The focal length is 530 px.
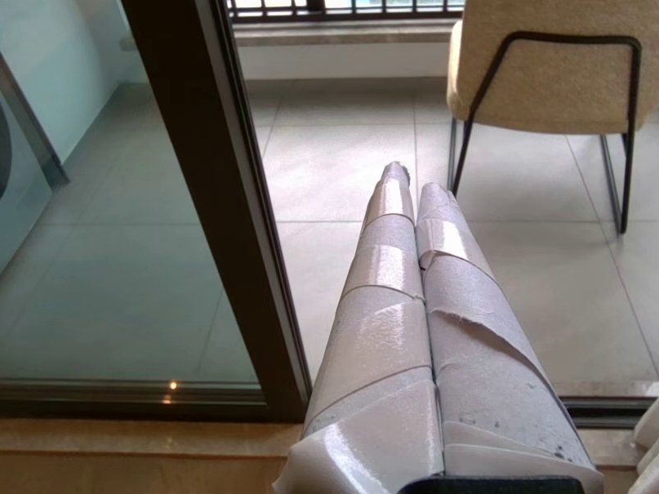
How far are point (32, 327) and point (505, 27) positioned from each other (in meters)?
1.113

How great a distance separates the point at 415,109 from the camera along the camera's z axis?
2.025 metres

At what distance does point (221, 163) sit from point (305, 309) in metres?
0.850

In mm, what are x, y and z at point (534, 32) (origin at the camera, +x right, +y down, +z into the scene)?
(429, -451, 1084)

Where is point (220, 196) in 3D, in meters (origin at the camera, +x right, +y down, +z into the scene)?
(-0.143, -0.066, 0.708)

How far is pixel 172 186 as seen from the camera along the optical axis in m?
0.722

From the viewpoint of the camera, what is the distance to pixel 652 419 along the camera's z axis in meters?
0.964

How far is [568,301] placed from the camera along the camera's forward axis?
1.355m

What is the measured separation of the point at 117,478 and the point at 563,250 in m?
1.257

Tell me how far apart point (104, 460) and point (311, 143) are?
1.209 m

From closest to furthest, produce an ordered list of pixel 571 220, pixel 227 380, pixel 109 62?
1. pixel 109 62
2. pixel 227 380
3. pixel 571 220

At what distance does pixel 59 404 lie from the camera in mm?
1196

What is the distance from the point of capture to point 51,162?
718 millimetres

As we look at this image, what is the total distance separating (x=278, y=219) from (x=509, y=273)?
2.389ft

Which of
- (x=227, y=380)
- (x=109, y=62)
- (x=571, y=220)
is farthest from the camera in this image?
(x=571, y=220)

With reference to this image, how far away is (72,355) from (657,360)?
1290mm

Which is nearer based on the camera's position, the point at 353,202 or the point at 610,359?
the point at 610,359

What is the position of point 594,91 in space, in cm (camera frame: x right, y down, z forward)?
(60.0, -35.3, 116.3)

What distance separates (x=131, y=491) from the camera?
3.713 ft

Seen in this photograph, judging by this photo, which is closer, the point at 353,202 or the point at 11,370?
the point at 11,370

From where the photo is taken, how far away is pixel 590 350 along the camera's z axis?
49.14 inches

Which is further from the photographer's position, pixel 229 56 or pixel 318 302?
pixel 318 302

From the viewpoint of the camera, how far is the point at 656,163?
166.8 cm
